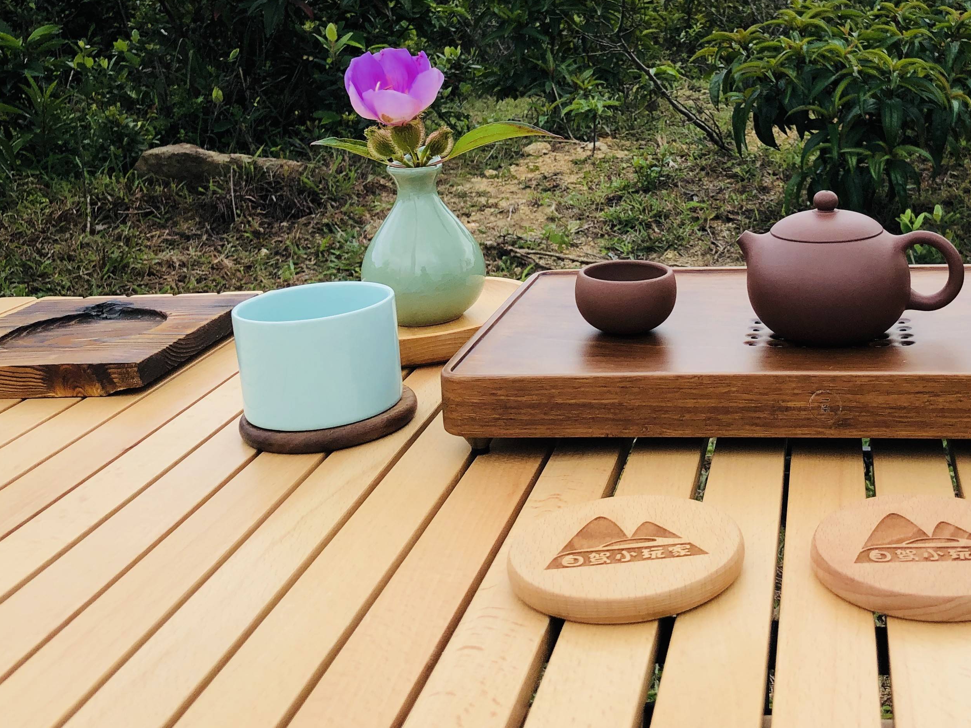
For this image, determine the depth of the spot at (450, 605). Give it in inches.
about 23.6 inches
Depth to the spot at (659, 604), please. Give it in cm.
about 58.4 centimeters
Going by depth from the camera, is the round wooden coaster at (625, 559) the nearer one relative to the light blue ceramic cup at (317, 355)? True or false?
true
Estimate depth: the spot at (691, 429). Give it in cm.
about 73.0 centimeters
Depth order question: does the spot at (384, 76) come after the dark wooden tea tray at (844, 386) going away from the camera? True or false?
true
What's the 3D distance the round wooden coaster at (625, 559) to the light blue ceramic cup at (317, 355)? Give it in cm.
about 22.8 centimeters
